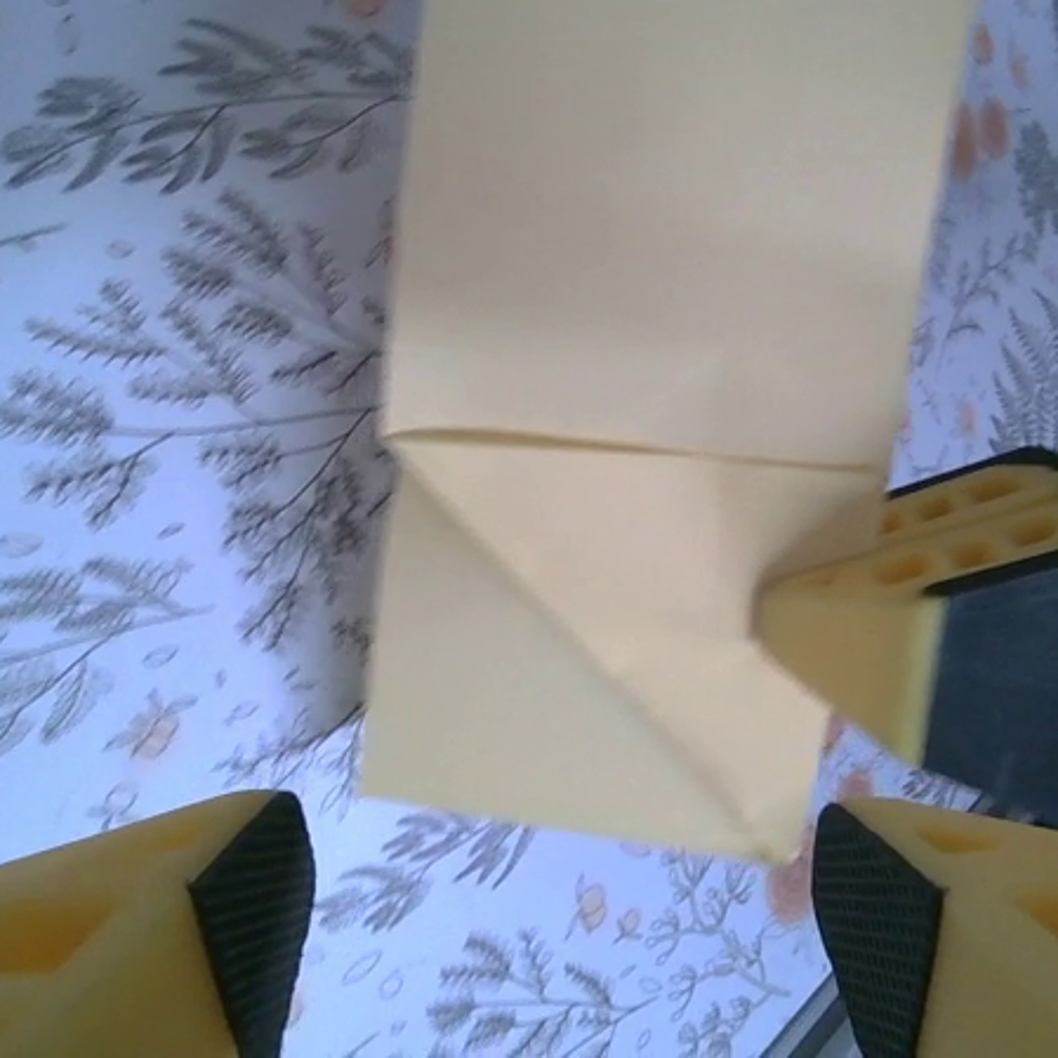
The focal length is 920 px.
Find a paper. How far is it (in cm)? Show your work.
Location: (642, 281)
Opposite edges: (389, 315), (903, 401)
Size in the image = √((903 − 389)² + (401 − 315)²) = 521 px
True size ≈ 9.9 cm
Distance = focal length × true size / size in the image = 920 × 9.9 / 521 = 17.5 cm
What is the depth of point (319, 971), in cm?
22.4
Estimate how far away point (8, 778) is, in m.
0.180
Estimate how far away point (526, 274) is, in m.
0.168
